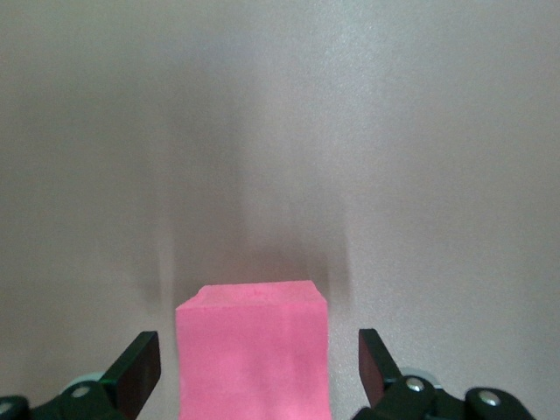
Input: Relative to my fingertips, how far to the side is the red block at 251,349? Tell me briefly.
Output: From here, 0.001 metres to the left.
